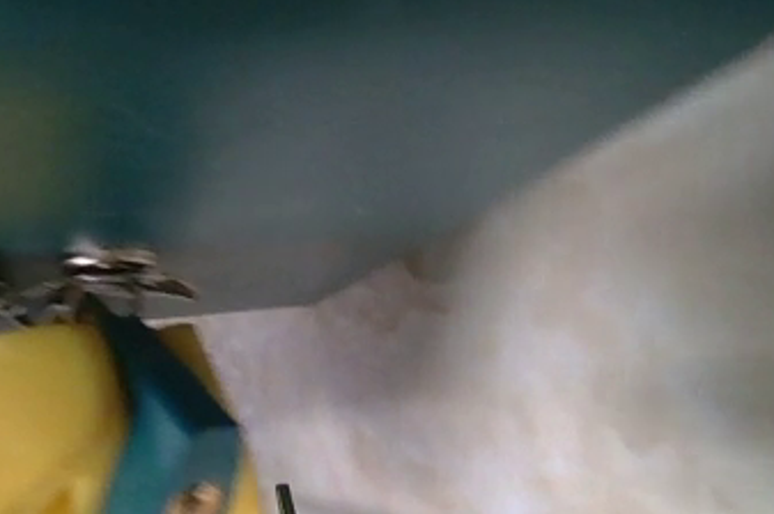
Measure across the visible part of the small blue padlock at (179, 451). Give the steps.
Actual size ≈ 1.4 cm
Endpoints: (120, 453), (242, 449)
Size in pixels = √((242 - 120)² + (453 - 449)²) = 122 px
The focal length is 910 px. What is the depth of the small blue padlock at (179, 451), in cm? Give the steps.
Depth = focal length × actual size / size in pixels = 910 × 1.4 / 122 = 10.4 cm
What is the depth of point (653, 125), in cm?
11.2
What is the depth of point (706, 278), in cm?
10.8
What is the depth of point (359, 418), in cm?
22.9
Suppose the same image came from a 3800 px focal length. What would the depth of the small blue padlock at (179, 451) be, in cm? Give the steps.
Depth = focal length × actual size / size in pixels = 3800 × 1.4 / 122 = 43.6 cm
